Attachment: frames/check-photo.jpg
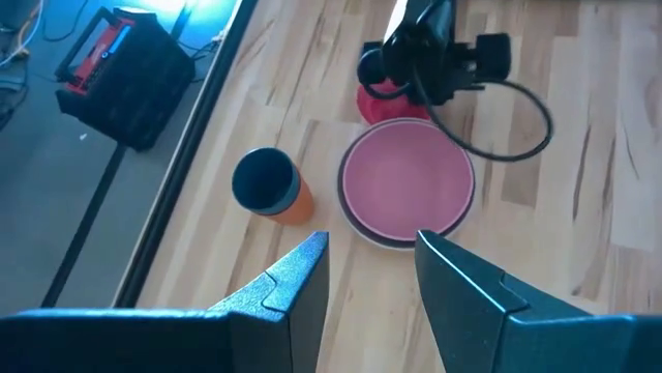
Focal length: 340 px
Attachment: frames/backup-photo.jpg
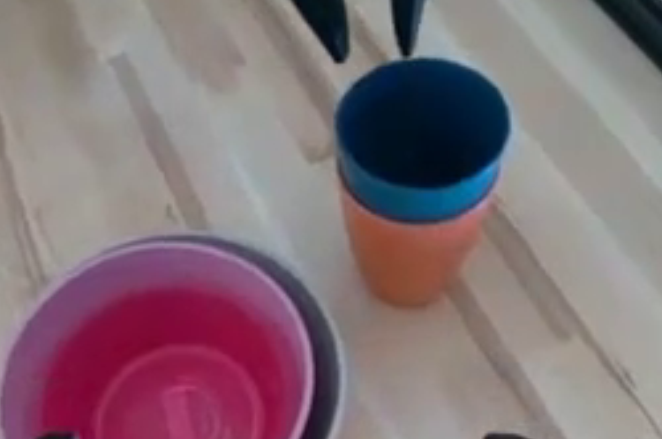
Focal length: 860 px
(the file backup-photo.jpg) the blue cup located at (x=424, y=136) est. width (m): 0.077
